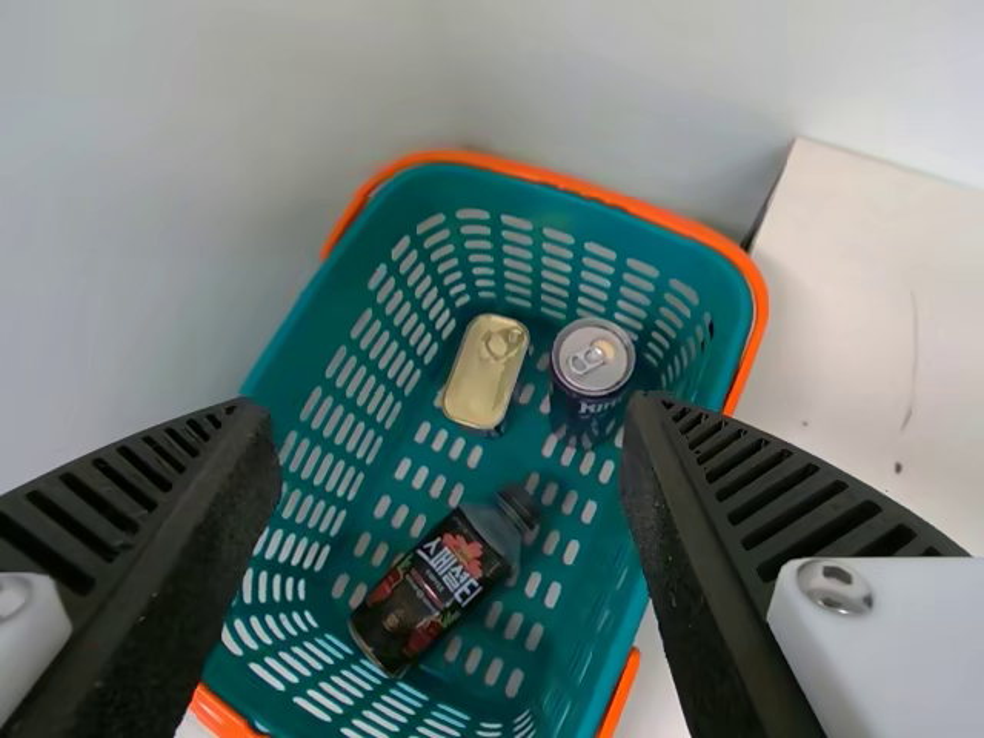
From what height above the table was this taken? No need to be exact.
0.39 m
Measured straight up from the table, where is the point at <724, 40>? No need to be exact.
0.06 m
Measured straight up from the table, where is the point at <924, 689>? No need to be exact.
0.32 m
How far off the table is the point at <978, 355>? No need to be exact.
0.00 m
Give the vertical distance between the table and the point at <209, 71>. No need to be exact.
0.12 m
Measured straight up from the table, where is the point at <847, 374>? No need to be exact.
0.00 m
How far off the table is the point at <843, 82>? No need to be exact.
0.06 m
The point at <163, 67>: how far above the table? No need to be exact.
0.14 m
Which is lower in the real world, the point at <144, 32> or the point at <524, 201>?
the point at <524, 201>
